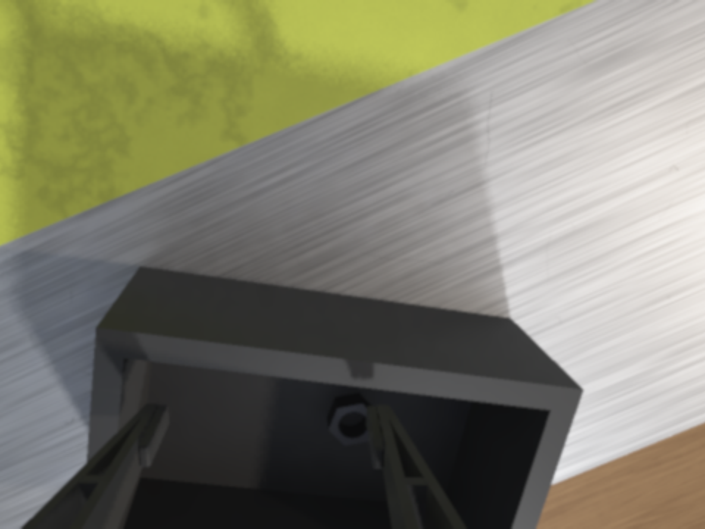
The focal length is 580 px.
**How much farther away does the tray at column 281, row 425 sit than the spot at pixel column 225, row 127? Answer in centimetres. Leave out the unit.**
2.6

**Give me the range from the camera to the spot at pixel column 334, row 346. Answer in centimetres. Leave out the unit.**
13.2

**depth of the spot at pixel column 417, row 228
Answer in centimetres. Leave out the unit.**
16.4

